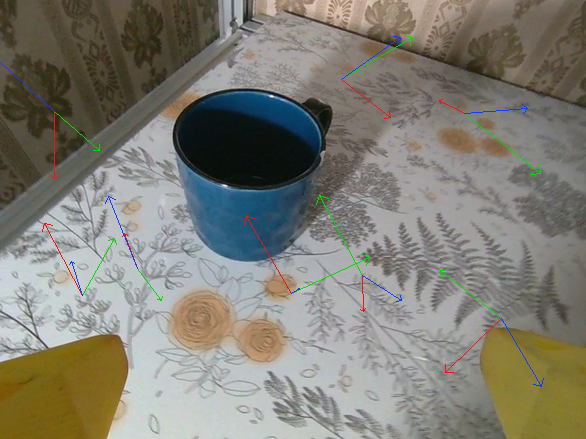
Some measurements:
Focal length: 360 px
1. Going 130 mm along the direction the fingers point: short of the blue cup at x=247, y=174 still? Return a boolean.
True
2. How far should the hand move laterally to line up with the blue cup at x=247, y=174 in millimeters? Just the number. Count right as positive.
-41
